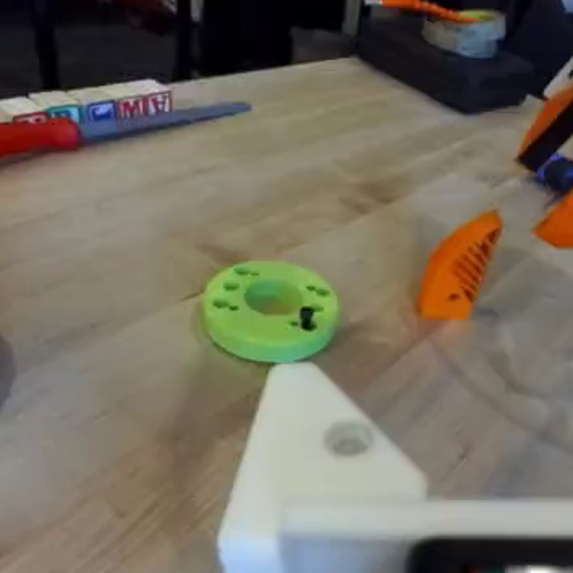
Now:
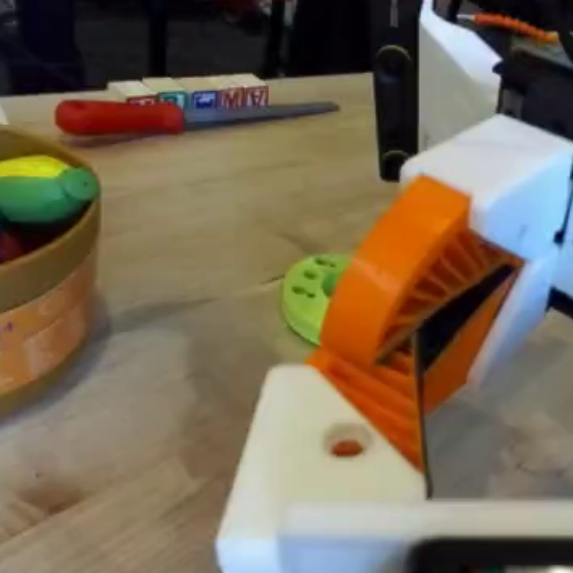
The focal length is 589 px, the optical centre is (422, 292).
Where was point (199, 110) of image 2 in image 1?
[97, 123]
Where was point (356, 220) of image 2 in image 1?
[278, 223]
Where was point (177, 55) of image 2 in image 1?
[79, 63]
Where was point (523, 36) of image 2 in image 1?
[434, 18]
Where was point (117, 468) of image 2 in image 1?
[33, 520]
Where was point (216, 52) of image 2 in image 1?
[122, 57]
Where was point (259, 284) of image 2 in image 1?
[178, 301]
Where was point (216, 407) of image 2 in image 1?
[139, 438]
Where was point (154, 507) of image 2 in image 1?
[79, 556]
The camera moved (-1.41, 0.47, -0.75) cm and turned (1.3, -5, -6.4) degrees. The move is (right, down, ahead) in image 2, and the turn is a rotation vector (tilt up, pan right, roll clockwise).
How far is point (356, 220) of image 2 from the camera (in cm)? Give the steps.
Same point in image 1: (278, 223)
Lens distortion: small
Without the rotation = (278, 223) rotated by (-1.3, 5, 6.4) degrees = (339, 225)
Disparity in x = 339 - 356 = -17 px
Pixels from centre = 339 - 422 = -83 px
Depth = (focal length * move right - pixels from centre * move ahead) / disparity = (589 * (-1.41) - (-83) * (-0.75)) / (-17) = (-830.49 - 62.25) / (-17) = -892.74 / (-17) = 52.5 cm
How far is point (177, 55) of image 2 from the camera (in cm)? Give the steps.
Same point in image 1: (79, 63)
Lens distortion: small
Without the rotation = (79, 63) rotated by (-1.3, 5, 6.4) degrees = (172, 56)
Disparity in x = 172 - 177 = -5 px, too small to triangulate
Depth ~ 296.7 cm
